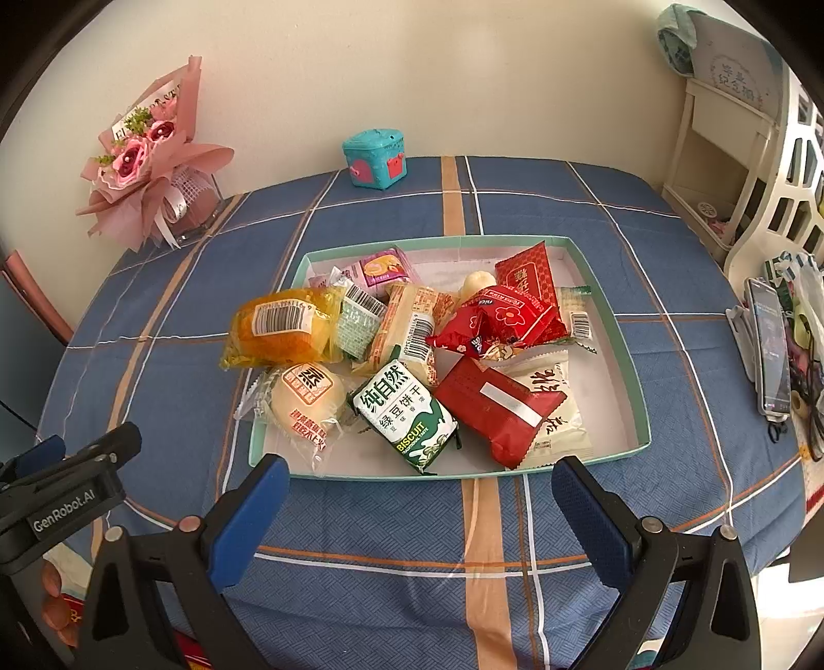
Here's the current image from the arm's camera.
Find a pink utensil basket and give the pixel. There isn't a pink utensil basket in this view.
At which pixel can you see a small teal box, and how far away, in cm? [375, 156], 38.9 centimetres
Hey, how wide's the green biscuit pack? About 4.0 centimetres.
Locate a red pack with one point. [497, 409]
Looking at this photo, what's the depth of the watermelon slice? I can't find the watermelon slice in this picture.
